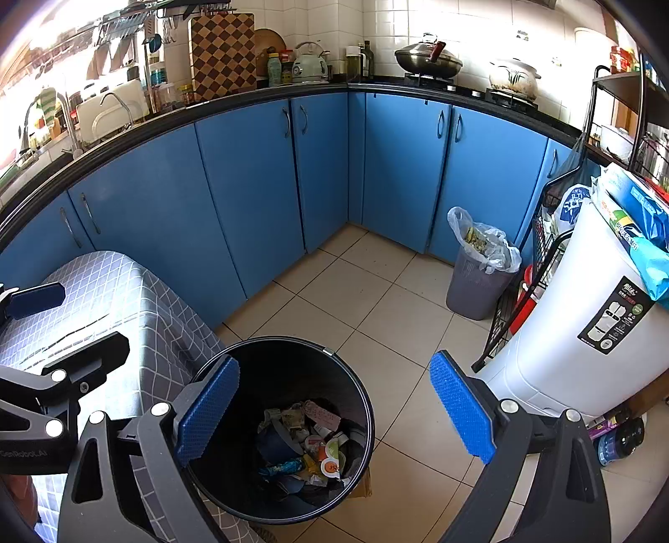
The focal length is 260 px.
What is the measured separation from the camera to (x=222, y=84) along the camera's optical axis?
755mm

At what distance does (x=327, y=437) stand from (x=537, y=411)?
1.487ft

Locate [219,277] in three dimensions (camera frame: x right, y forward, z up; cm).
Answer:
(-39.0, 81.4, 2.4)

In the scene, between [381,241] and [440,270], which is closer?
[440,270]

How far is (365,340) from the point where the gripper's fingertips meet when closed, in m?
0.791

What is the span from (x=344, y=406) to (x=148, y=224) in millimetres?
621

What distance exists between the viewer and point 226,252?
2.604ft

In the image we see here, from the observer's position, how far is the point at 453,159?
0.815m

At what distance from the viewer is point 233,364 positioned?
0.099 metres

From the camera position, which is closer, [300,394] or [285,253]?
[300,394]

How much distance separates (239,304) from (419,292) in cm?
73.4

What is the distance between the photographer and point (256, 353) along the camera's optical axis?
30.6cm

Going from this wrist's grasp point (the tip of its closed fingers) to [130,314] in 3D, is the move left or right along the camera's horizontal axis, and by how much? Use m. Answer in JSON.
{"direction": "left", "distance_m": 0.245}

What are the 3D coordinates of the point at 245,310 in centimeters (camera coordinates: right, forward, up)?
(-35.7, 98.8, -10.8)

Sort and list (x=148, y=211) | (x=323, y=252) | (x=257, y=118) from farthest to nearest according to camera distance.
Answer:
(x=323, y=252) > (x=257, y=118) > (x=148, y=211)

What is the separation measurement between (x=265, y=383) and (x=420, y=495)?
0.574 metres

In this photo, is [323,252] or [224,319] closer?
[224,319]

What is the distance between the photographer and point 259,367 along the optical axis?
13.07 inches

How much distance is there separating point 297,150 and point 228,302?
1.997 ft

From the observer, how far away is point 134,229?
48.9 centimetres

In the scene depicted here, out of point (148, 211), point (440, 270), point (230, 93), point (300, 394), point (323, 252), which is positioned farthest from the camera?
point (323, 252)

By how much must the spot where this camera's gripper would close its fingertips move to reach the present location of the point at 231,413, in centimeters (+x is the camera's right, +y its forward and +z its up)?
(-16.9, 22.6, -17.4)

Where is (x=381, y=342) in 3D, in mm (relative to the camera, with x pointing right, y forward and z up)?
(168, 888, -208)

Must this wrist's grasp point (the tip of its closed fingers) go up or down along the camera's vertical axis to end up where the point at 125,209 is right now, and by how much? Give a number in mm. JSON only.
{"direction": "up", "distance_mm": 215}

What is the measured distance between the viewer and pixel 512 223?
81.1cm

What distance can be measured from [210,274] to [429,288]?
0.864 metres

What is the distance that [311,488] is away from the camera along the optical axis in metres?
0.337
